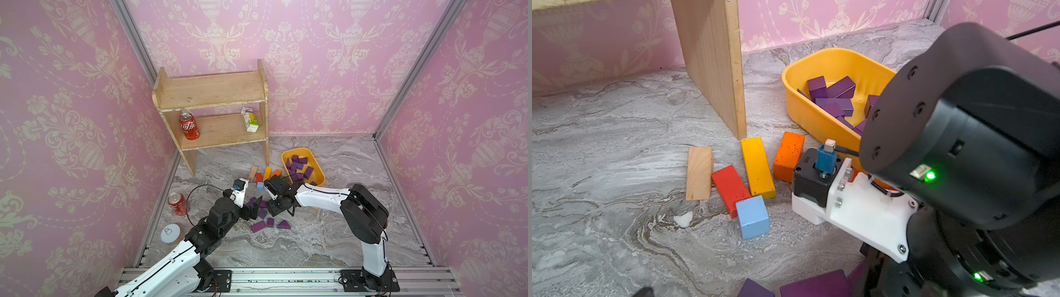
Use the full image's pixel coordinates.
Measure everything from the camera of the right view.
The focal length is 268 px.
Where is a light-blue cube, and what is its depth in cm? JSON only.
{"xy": [752, 216], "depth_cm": 28.5}
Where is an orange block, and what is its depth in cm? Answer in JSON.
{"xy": [788, 156], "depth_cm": 34.4}
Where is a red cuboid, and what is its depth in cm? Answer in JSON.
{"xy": [731, 187], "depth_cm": 32.5}
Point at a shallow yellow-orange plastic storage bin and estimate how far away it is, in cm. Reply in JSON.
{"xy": [807, 110], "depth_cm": 37.3}
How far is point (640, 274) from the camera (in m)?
0.27
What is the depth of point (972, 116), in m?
0.09
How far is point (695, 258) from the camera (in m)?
0.28
